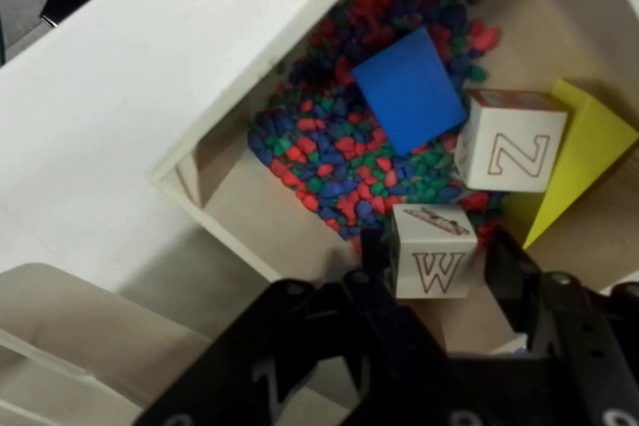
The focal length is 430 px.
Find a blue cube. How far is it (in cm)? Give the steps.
Pixel: (402, 77)
Edges: (387, 48), (436, 136)
Size in the image = sqrt((436 - 387)^2 + (136 - 48)^2) = 101 px
Actual size ≈ 3.6 cm
Depth = focal length * actual size / size in the image = 430 * 3.6 / 101 = 15.3 cm
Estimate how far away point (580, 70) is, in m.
0.164
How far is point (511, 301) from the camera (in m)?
0.140
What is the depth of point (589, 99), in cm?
14.6
